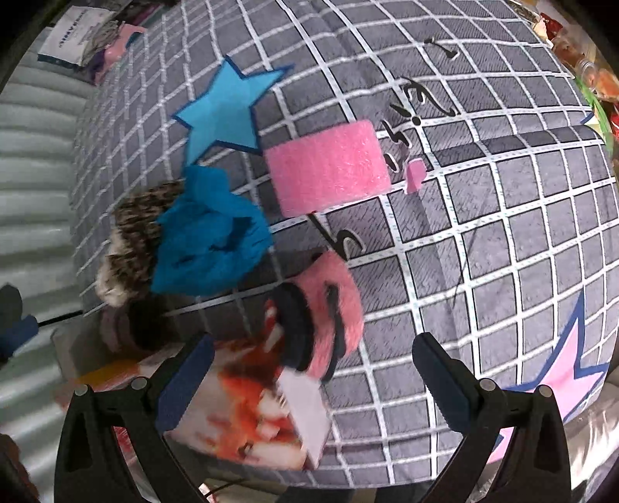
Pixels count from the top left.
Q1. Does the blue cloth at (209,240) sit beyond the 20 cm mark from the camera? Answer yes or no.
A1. No

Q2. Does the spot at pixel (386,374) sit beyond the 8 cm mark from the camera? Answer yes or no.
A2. Yes

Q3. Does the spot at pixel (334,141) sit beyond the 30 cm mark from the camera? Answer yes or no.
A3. No

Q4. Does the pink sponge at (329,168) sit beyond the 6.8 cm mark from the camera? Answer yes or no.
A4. Yes

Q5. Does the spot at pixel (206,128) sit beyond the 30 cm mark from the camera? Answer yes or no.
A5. No

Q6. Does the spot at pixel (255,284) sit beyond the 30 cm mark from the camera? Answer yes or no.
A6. No

